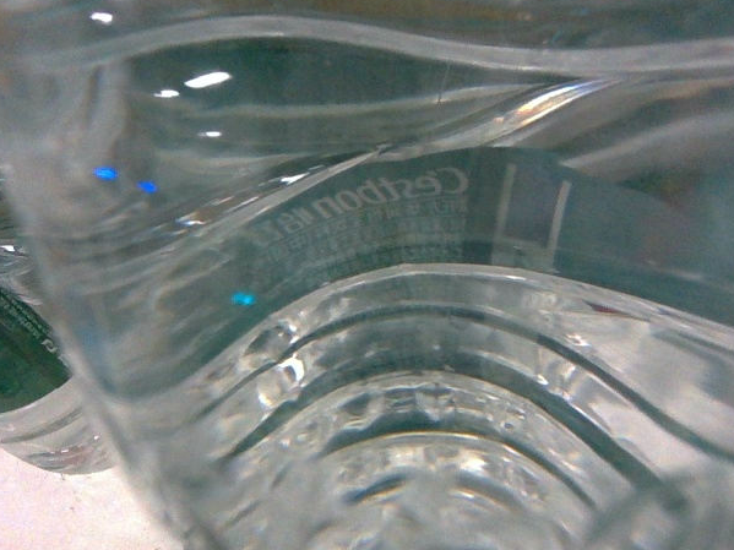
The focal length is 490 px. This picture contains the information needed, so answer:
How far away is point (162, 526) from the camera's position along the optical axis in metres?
0.189

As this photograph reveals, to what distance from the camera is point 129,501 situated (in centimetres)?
19.5

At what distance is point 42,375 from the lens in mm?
151

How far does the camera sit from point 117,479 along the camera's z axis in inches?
7.92

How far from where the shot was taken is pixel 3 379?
0.143 meters

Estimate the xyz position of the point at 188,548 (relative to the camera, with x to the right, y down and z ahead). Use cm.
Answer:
(-6.9, 10.6, 18.7)

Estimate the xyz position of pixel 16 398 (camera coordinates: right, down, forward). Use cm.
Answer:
(-10.8, 3.8, 15.1)

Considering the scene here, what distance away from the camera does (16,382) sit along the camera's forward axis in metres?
0.147

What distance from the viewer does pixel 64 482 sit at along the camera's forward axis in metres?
0.203

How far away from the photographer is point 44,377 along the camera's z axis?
0.498ft

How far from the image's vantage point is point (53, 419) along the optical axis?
168 millimetres
